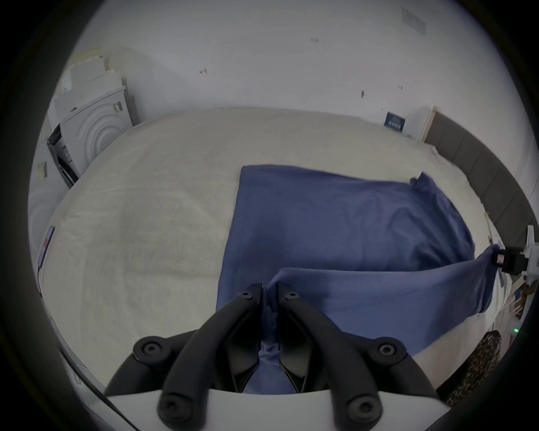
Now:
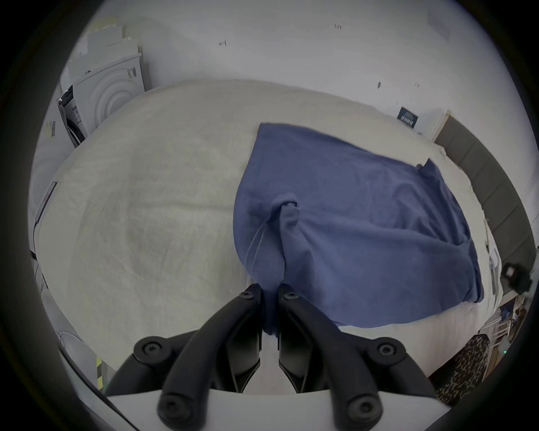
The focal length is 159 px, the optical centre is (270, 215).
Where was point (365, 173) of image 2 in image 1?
[355, 210]
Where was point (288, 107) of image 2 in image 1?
[271, 139]
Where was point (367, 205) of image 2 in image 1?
[357, 249]
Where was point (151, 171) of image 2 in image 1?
[140, 232]
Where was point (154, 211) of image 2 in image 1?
[148, 278]
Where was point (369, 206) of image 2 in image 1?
[360, 249]
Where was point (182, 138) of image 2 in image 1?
[166, 191]
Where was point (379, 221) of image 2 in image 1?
[370, 265]
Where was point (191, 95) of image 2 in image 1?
[175, 133]
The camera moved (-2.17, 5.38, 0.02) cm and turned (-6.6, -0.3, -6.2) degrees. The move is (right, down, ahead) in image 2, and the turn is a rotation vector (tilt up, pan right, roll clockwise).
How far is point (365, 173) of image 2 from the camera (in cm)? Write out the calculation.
Match in image 1: (355, 210)
Lens distortion: too large to triangulate
Depth by eye ≈ 24.8 cm
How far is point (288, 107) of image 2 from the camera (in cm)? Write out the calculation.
Match in image 1: (271, 139)
Lens distortion: too large to triangulate
Depth by eye ≈ 39.3 cm
